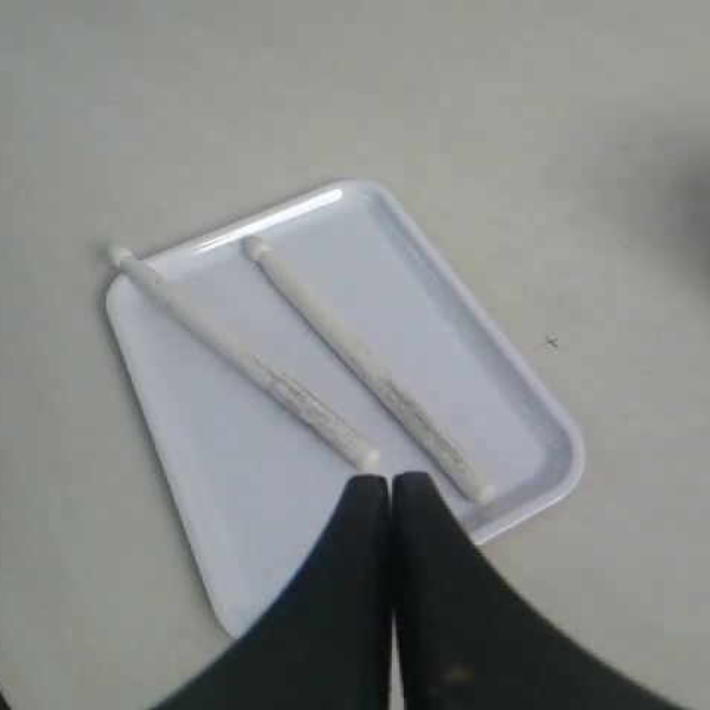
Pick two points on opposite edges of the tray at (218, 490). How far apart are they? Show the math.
Physical size ≈ 20.1 cm
Edge pixels: (156, 448), (493, 323)
Size in the image = √((493 - 156)² + (448 - 323)²) = 359 px
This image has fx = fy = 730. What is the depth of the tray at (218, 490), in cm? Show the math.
Depth = focal length × physical size / size in the image = 730 × 20.1 / 359 = 40.9 cm
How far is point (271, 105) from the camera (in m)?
0.571
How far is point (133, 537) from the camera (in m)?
0.371
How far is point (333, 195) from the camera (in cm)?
49.9
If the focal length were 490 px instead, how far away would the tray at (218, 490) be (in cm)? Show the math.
Depth = focal length × physical size / size in the image = 490 × 20.1 / 359 = 27.4 cm
